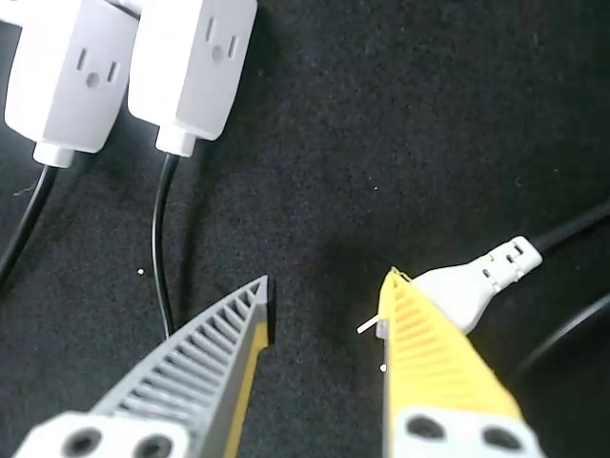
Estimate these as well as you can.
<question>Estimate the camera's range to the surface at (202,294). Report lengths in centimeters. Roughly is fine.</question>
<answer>Roughly 15 centimetres</answer>
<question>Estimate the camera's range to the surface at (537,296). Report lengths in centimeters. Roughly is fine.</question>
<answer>Roughly 12 centimetres</answer>
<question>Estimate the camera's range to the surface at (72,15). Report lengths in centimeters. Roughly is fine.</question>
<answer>Roughly 13 centimetres</answer>
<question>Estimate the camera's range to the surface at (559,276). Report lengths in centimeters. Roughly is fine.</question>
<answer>Roughly 12 centimetres</answer>
